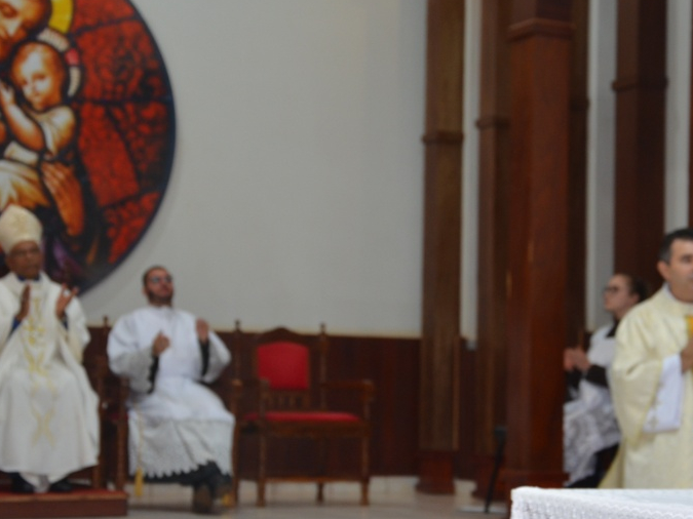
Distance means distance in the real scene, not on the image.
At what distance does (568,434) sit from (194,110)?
11.2 ft

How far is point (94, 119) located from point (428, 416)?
3.08m

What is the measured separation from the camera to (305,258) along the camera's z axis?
986cm

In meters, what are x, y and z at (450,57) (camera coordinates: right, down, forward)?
(0.74, -1.44, 10.03)

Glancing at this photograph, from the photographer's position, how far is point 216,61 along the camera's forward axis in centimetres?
966

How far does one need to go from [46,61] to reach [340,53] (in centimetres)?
213

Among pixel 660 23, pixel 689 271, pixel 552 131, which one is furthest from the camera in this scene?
pixel 660 23

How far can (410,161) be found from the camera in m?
10.2

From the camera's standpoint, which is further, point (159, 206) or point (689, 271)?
point (159, 206)

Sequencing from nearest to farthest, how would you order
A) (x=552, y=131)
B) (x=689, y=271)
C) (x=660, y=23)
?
(x=689, y=271) → (x=552, y=131) → (x=660, y=23)

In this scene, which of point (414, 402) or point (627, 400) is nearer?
point (627, 400)

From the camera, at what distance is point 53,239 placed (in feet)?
29.5

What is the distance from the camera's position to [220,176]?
9.62 metres

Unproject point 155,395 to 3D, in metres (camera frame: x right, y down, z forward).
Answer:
(-1.12, 0.80, 8.28)

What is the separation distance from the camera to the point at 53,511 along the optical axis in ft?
24.4

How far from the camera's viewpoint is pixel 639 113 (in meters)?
9.06

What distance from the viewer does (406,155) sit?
10.2 meters

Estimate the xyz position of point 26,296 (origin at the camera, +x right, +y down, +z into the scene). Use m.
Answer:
(-1.77, 0.21, 7.80)

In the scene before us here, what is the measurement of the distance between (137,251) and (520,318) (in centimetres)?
308

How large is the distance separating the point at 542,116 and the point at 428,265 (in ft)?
9.41

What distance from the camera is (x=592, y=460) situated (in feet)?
26.2

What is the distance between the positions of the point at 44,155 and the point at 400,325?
2808mm

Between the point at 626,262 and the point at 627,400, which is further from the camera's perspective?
the point at 626,262
